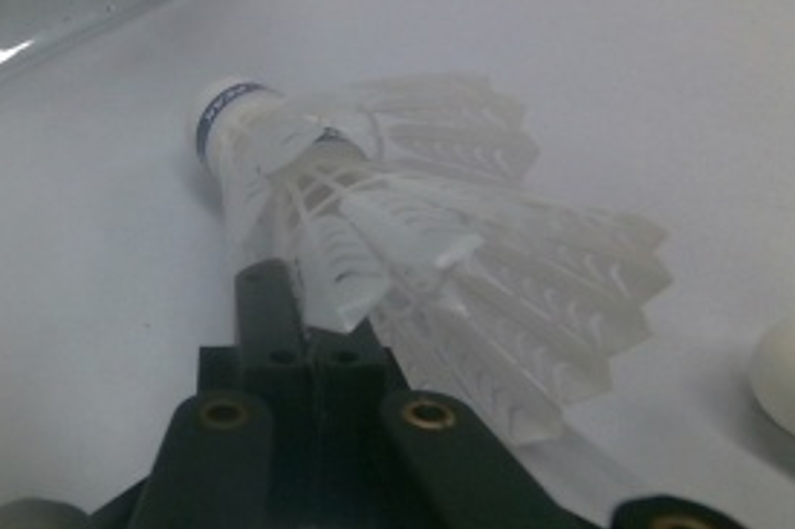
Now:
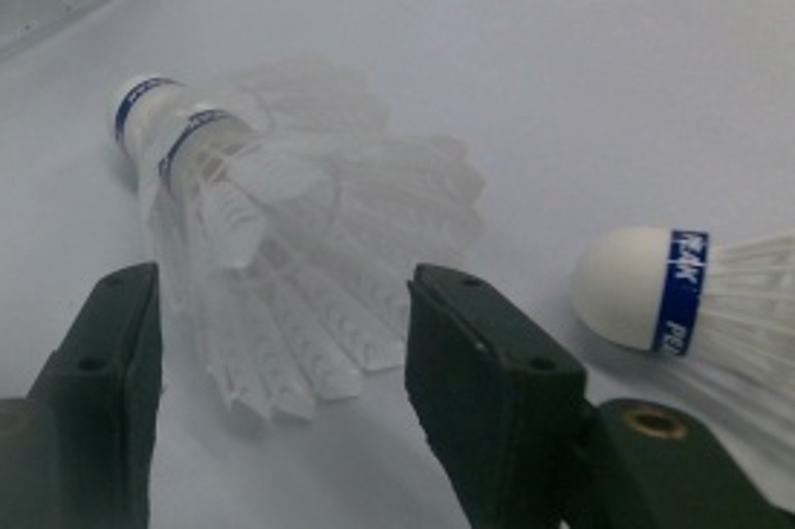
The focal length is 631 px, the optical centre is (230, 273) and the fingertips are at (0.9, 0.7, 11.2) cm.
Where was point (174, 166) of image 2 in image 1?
[269, 187]
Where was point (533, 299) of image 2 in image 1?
[686, 374]
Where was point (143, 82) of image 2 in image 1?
[234, 85]
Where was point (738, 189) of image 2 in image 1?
out of view
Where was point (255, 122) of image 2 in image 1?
[368, 149]
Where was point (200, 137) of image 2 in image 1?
[306, 158]
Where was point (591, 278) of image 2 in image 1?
[788, 361]
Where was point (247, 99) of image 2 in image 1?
[360, 120]
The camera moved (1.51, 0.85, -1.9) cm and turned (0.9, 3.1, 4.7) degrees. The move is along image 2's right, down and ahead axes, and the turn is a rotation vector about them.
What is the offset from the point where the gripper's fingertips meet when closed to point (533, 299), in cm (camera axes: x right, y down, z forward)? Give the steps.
Match in image 1: (686, 374)
Lens distortion: small
Corrected for the turn = (686, 374) rotated by (-0.9, -3.1, -4.7) degrees = (644, 345)
Disparity in x = 644 - 533 = 111 px
Pixels from centre = 644 - 230 = 414 px
Depth = (focal length · move right - pixels from centre · move ahead) / disparity = (631 · 1.51 - 414 · (-1.9)) / 111 = (952.81 - (-786.6)) / 111 = 1739.41 / 111 = 15.7 cm
Right of the camera = (x - centre x) · depth / focal length = (533 - 230) · 15.7 / 631 = 7.5 cm
Down from the camera = (y - centre y) · depth / focal length = (299 - 273) · 15.7 / 631 = 0.6 cm
From the fingertips = (right, down, depth) - fingertips = (7.5, 0.6, 15.7) - (0.9, 0.7, 11.2) = (6.6, -0.1, 4.5) cm
If I closed now, would that point be between the fingertips? no
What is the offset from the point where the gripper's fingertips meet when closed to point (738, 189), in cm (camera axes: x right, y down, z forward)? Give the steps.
Match in image 1: out of view, so can't triangulate
Estimated depth ≈ 16.0 cm
Right of the camera = (x - centre x) · depth / focal length = (738 - 230) · 16.0 / 631 = 12.9 cm
Down from the camera = (y - centre y) · depth / focal length = (189 - 273) · 16.0 / 631 = -2.1 cm
From the fingertips = (right, down, depth) - fingertips = (12.9, -2.1, 16.0) - (0.9, 0.7, 11.2) = (12.0, -2.8, 4.8) cm
If I closed now, would that point be between the fingertips? no
